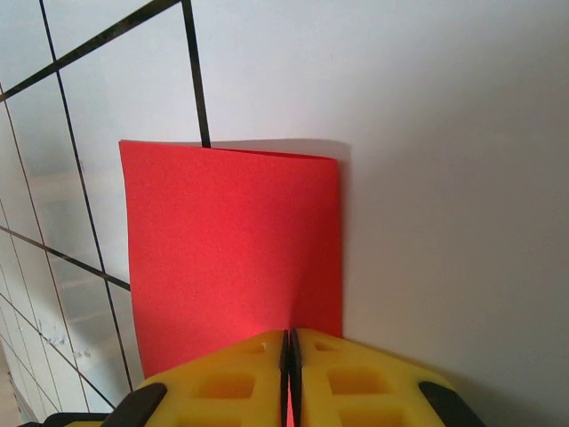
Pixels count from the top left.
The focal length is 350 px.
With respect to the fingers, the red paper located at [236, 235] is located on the left.
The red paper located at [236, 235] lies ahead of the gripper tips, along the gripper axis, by 0.017 metres.
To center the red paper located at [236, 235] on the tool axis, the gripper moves 0.016 metres left and 0.024 metres up.
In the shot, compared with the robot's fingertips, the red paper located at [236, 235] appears higher.
